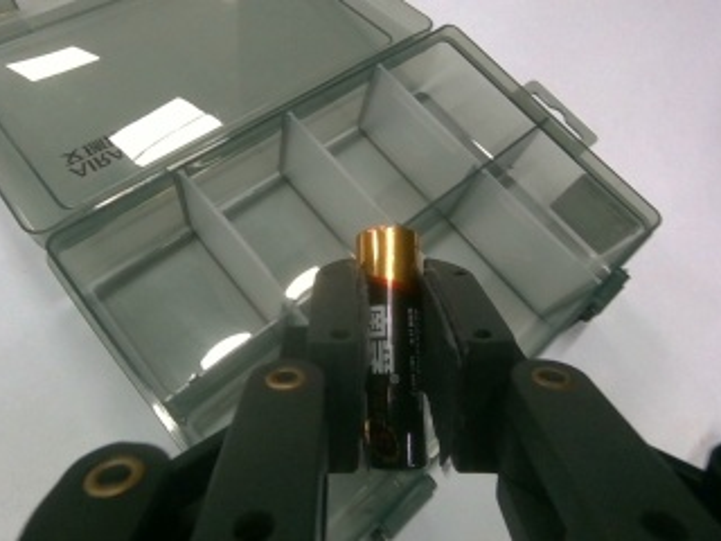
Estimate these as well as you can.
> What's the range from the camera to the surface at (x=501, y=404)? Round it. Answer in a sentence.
I'd estimate 7 cm.
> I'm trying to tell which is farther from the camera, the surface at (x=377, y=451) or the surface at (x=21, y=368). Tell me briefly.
the surface at (x=21, y=368)
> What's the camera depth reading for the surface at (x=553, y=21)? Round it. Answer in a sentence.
Its depth is about 31 cm.
